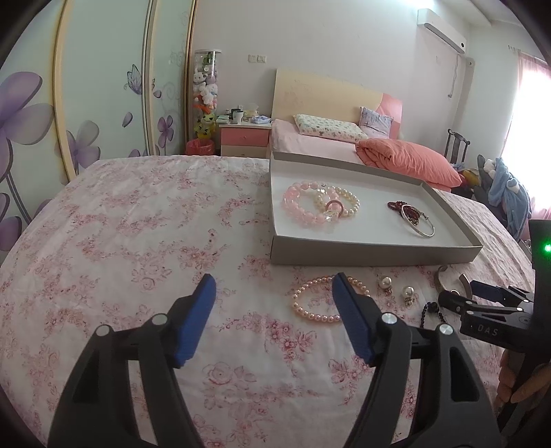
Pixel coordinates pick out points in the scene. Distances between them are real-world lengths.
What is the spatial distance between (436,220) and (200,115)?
201.9cm

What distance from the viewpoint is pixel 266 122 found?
1.78 meters

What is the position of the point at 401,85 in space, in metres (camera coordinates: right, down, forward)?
(1.472, -1.617, 1.737)

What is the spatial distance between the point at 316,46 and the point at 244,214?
7.251 ft

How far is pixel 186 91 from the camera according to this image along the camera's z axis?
5.436 ft

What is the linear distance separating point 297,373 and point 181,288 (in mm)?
112

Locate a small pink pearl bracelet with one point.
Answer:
(317,300)

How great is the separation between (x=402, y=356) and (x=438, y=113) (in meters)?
3.25

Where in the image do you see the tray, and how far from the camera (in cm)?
(344, 255), 18.6 cm

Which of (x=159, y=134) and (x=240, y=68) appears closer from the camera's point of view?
(x=159, y=134)

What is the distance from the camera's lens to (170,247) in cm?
19.1

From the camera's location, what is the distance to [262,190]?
11.62 inches

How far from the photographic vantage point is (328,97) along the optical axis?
180.7 cm

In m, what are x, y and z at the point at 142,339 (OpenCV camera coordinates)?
(-0.047, 0.041, 0.057)

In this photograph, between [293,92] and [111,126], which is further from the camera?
[293,92]

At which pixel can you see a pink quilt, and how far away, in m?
[406,162], 1.030 m

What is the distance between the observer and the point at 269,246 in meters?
0.21

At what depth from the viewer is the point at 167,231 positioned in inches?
8.20

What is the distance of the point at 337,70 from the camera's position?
167.4 centimetres

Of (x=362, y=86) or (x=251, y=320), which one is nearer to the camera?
(x=251, y=320)
